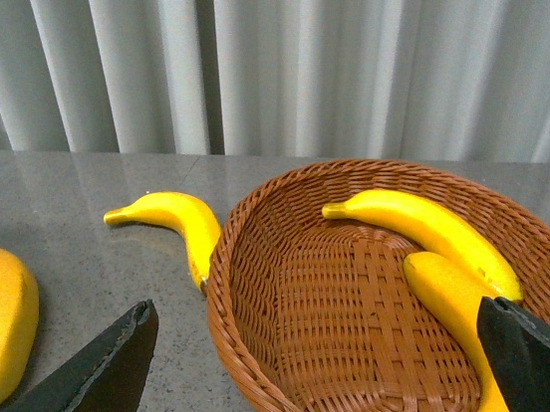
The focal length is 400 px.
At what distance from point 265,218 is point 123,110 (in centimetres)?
39.1

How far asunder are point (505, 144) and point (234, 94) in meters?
0.436

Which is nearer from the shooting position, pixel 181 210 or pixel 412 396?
pixel 412 396

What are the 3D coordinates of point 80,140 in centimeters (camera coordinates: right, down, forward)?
(-32.5, -10.9, 66.1)

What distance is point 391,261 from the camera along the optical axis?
36.6 centimetres

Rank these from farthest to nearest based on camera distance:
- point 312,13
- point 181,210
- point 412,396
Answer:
1. point 312,13
2. point 181,210
3. point 412,396

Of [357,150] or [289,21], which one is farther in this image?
[357,150]

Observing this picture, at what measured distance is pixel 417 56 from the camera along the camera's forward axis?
587 millimetres

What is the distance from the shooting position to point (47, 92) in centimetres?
65.2

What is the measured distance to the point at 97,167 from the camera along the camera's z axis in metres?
0.598

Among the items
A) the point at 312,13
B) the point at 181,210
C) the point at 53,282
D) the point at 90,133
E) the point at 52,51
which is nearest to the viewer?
the point at 53,282

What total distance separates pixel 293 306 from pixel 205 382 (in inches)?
3.45

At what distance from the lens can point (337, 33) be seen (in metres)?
0.572

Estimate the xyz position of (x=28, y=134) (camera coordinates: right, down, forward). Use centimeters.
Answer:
(-41.8, -12.1, 66.9)

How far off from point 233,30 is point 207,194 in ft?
0.773

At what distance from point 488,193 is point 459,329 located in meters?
0.157

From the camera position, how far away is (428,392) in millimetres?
243

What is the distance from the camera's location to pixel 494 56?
1.848 ft

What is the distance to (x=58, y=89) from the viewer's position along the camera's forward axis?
0.613 metres

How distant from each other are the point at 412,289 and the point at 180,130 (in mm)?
464

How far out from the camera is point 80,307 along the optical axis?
327 millimetres

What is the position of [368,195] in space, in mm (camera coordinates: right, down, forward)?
(96, -11, 408)

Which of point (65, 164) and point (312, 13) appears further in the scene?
point (65, 164)
